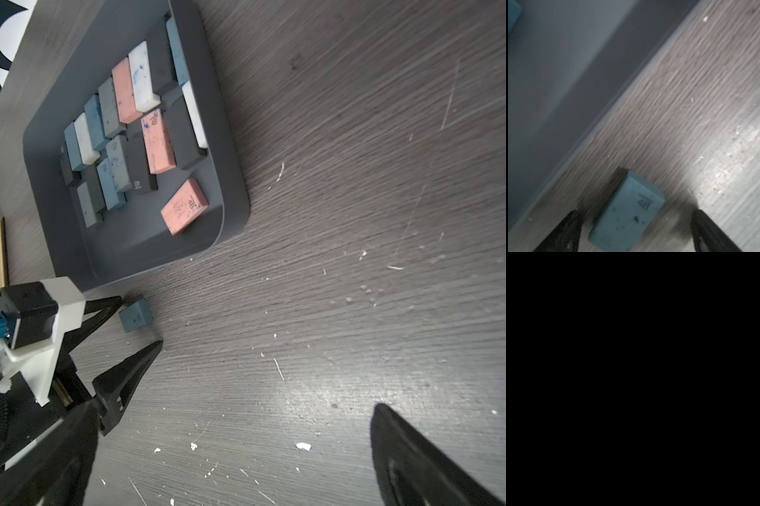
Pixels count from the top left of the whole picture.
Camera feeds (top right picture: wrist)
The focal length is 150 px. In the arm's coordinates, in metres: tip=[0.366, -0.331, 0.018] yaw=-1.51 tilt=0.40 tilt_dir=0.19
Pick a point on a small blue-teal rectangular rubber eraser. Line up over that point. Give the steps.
Small blue-teal rectangular rubber eraser: at (627, 215)
Where the gripper would land: (633, 220)
Gap right in the picture ≈ -0.002 m
Gap up in the picture ≈ 0.009 m
Picture right, in the arm's axes = (cos(yaw), sin(yaw)) = (cos(-1.51), sin(-1.51)) = (0.061, -0.998)
Picture up, in the arm's axes = (-sin(yaw), cos(yaw)) = (0.998, 0.061)
Move = gap right × picture right + gap up × picture up = -0.002 × (0.061, -0.998) + 0.009 × (0.998, 0.061) = (0.009, 0.003) m
Target = tip + move = (0.366, -0.331) + (0.009, 0.003) = (0.375, -0.328) m
Distance to move = √(0.009² + 0.003²) = 0.009 m
Already lined up (within 0.02 m)? 0.009 < 0.02, so yes
